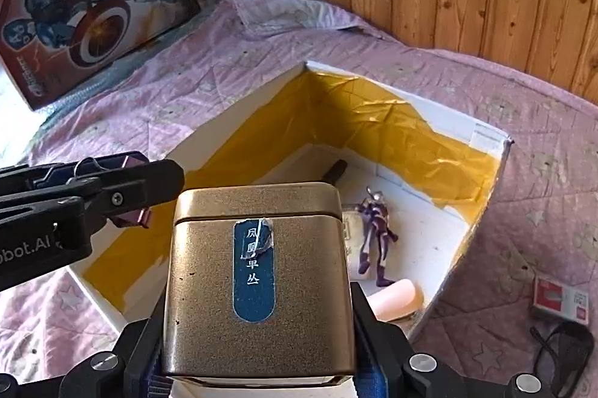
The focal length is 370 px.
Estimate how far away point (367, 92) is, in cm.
34.6
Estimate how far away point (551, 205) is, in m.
0.340
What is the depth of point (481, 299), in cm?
28.8
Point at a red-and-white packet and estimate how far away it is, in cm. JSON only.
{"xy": [560, 301], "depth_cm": 24.9}
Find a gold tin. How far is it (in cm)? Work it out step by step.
Pixel: (259, 283)
Endpoints: (167, 288), (347, 283)
Span in the image = √((347 - 167)² + (288 - 283)²) = 180 px
Actual span ≈ 4.4 cm
Depth = focal length · actual span / span in the image = 370 · 4.4 / 180 = 9.0 cm
